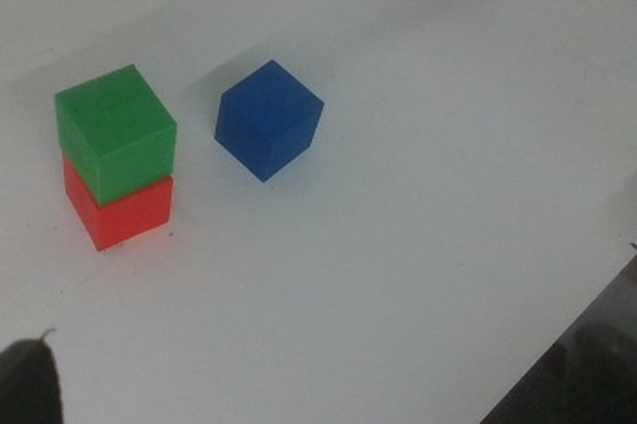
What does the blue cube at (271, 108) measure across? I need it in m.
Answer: 0.066
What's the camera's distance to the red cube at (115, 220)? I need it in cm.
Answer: 49.7
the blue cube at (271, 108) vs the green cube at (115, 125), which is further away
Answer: blue cube
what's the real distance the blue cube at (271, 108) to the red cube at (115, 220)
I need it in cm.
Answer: 12.3
